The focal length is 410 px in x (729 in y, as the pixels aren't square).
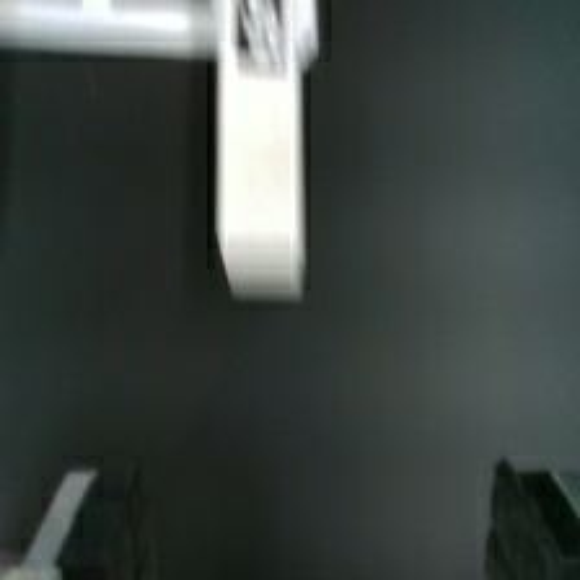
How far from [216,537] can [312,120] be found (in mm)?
113

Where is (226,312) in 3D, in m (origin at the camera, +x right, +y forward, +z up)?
(-0.030, 0.182, -0.007)

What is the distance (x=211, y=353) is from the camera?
179mm

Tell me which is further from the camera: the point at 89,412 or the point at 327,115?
the point at 327,115

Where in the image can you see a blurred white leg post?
(262, 169)

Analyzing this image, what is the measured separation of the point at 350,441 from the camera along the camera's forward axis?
180mm

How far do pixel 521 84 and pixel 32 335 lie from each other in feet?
0.769

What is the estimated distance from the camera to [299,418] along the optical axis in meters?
0.179

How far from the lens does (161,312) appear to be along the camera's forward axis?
0.179 m

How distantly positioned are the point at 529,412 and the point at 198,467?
5.86 inches

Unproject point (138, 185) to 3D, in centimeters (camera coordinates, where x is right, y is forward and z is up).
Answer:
(-7.0, 18.3, 2.5)

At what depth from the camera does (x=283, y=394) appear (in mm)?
180

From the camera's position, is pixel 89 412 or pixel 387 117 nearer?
pixel 89 412

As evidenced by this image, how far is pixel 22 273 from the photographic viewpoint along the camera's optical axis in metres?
0.177

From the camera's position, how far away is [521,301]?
0.191m

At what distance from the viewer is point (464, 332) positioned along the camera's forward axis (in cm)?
18.8

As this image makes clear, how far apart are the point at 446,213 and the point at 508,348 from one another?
0.146 feet
